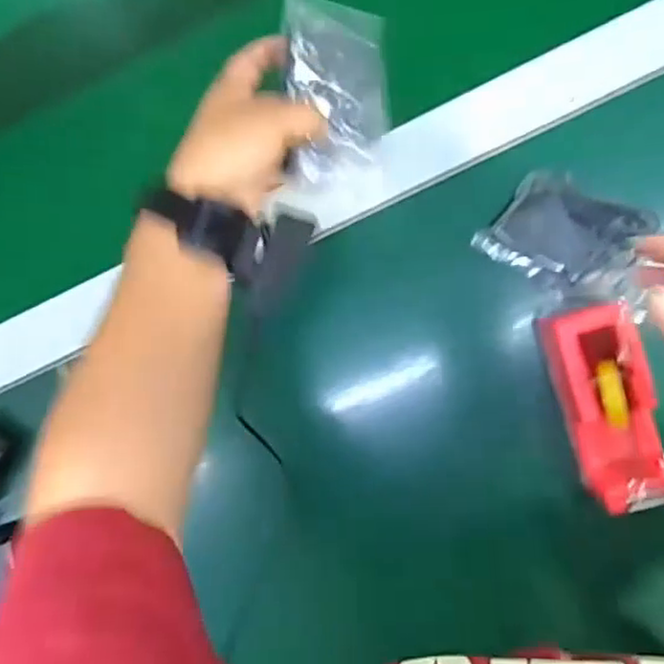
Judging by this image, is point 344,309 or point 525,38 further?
point 344,309

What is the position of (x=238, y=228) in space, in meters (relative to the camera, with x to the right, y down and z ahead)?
(-0.053, -0.060, 0.386)

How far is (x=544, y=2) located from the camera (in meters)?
0.54

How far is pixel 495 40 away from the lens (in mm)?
566

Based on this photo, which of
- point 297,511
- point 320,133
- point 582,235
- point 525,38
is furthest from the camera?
point 297,511

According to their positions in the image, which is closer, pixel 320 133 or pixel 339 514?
pixel 320 133

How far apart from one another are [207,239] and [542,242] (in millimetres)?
247

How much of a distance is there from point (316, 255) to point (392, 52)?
0.25 meters

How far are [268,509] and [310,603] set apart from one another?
10.9 cm

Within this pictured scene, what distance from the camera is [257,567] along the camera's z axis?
2.495ft

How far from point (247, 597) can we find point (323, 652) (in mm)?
101

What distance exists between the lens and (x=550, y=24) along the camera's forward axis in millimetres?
545

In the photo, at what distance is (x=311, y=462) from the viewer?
2.622 feet

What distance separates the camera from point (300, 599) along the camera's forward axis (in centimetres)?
76.4

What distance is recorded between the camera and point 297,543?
781mm

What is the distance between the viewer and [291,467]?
0.79 meters

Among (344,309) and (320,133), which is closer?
(320,133)

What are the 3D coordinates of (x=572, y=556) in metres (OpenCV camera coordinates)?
(0.186, 0.172, 0.530)

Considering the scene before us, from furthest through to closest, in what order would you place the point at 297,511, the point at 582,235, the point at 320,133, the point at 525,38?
the point at 297,511, the point at 525,38, the point at 582,235, the point at 320,133

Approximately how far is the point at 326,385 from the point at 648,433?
40.8 centimetres

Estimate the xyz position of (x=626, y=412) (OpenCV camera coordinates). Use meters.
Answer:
(0.187, 0.051, 0.430)

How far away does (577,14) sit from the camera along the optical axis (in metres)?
0.53

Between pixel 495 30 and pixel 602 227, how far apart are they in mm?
219
